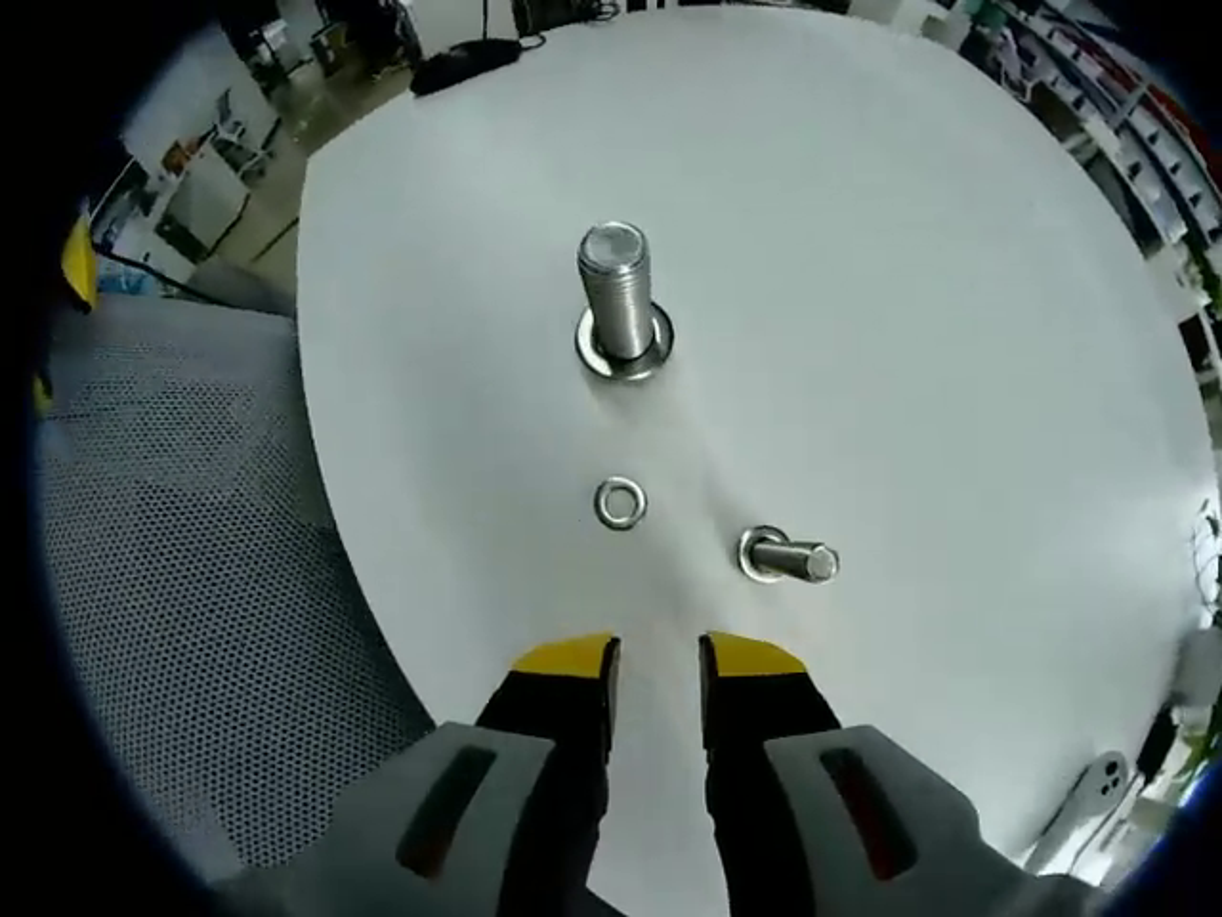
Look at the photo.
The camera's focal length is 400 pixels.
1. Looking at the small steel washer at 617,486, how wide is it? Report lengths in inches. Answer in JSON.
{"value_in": 0.8}
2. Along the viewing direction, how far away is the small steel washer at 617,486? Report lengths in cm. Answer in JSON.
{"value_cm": 15.0}
